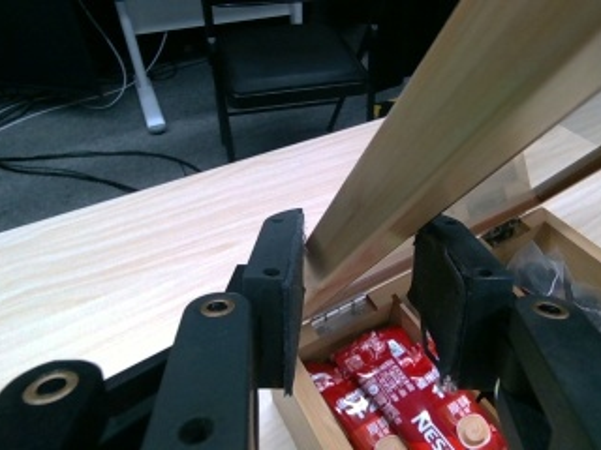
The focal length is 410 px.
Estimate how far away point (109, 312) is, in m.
0.313
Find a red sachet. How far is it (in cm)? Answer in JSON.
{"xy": [363, 424], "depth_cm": 19.1}
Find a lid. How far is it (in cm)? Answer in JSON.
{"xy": [504, 77], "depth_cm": 5.1}
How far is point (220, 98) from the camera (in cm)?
109.1
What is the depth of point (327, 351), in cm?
23.0
